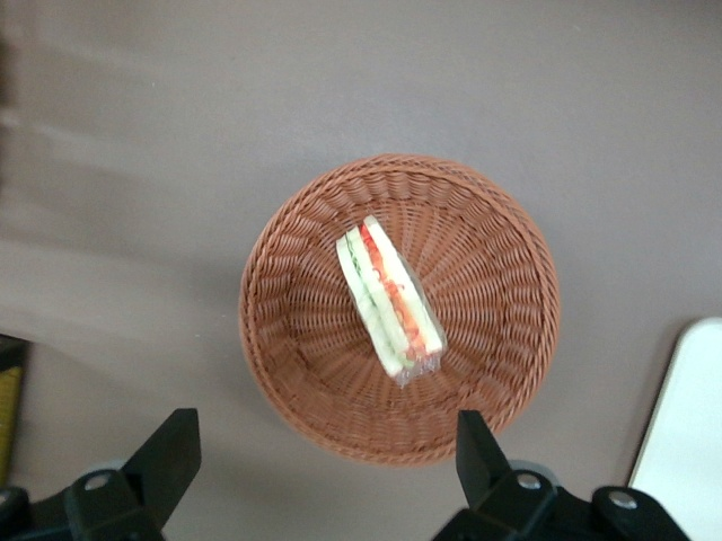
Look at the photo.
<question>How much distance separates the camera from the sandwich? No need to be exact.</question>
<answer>352mm.</answer>
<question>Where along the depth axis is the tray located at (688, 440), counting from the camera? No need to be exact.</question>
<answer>472mm.</answer>
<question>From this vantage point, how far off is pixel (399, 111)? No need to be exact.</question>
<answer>429mm.</answer>
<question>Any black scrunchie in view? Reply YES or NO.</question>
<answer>NO.</answer>
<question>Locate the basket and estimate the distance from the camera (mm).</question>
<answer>(498, 338), 444mm</answer>
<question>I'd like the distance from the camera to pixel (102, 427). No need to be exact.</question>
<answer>475mm.</answer>
